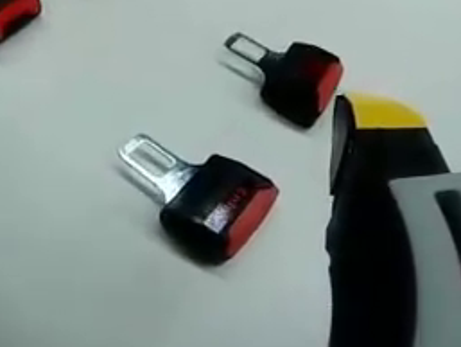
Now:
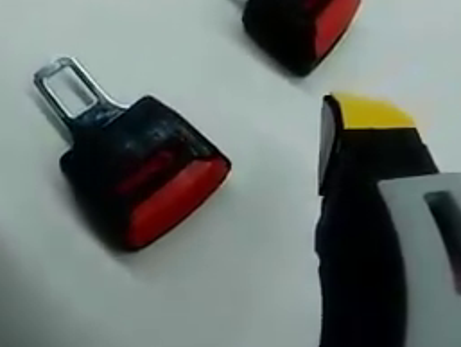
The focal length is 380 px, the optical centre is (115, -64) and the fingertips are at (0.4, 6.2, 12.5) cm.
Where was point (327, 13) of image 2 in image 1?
[323, 82]
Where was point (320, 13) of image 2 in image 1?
[319, 82]
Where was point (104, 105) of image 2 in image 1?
[181, 165]
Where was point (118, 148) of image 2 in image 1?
[205, 192]
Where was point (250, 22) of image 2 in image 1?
[267, 96]
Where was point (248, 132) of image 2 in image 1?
[281, 171]
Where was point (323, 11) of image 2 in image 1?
[321, 81]
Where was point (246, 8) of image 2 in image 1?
[263, 85]
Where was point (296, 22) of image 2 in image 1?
[304, 90]
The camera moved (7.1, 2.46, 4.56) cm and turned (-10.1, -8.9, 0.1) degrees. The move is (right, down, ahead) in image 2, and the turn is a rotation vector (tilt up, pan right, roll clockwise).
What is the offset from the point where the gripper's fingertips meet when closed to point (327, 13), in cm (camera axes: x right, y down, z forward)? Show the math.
Same point in image 1: (323, 82)
Lens distortion: too large to triangulate
Depth by eye: about 15.1 cm
Right of the camera: about 9.6 cm
Down from the camera: about 3.5 cm
Offset = (right, down, depth) - fingertips = (9.6, 3.5, 15.1) - (0.4, 6.2, 12.5) = (9.2, -2.7, 2.6) cm
Between the fingers? no
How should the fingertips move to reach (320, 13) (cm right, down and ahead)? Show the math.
Same point in image 1: (319, 82)
Lens distortion: too large to triangulate
Depth by eye: about 15.1 cm
Right of the camera: about 9.2 cm
Down from the camera: about 3.5 cm
Offset = (right, down, depth) - fingertips = (9.2, 3.5, 15.1) - (0.4, 6.2, 12.5) = (8.8, -2.7, 2.6) cm
Between the fingers? no
